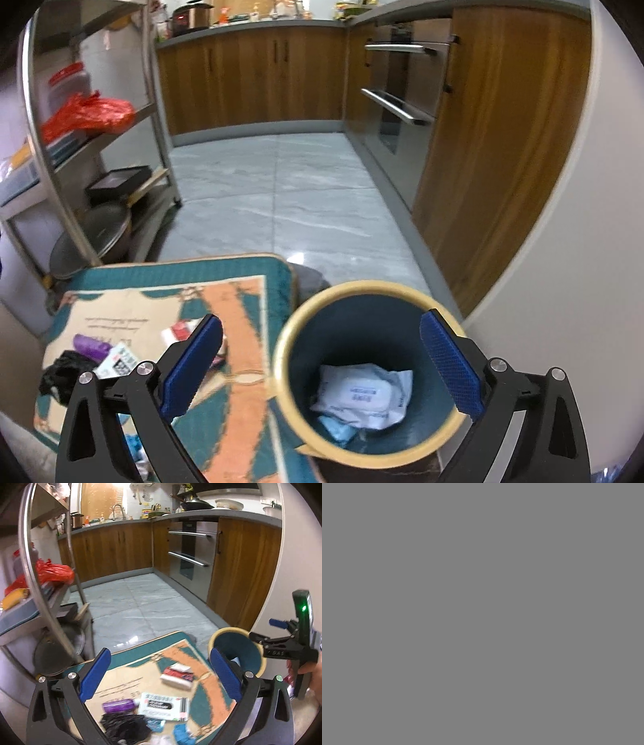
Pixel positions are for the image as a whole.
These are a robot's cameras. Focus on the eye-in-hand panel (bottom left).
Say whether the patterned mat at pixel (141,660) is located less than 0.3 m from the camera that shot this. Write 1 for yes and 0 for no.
0
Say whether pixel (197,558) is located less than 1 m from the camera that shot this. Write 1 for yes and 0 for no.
1
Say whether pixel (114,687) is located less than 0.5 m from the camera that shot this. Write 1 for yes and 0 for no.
1
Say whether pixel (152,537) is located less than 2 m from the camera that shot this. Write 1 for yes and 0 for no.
1
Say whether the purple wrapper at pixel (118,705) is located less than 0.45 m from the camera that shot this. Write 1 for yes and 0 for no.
1
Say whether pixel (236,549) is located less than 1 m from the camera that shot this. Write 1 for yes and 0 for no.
1
